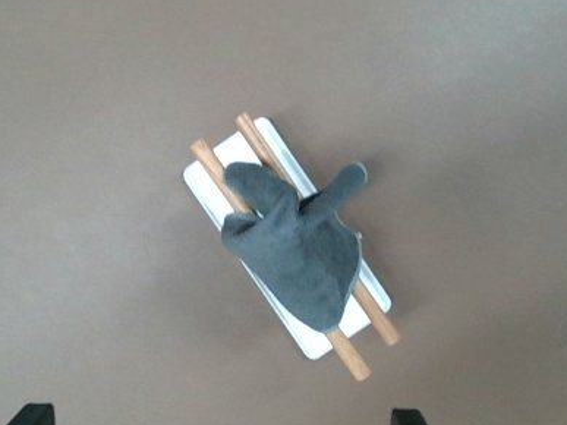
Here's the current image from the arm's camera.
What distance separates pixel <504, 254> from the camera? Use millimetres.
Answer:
610 mm
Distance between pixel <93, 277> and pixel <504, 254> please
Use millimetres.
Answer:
437 mm
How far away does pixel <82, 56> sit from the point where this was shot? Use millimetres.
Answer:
584 mm
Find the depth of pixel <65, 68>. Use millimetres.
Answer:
583 mm
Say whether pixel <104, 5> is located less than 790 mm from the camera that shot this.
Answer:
Yes
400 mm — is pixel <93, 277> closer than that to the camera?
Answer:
No
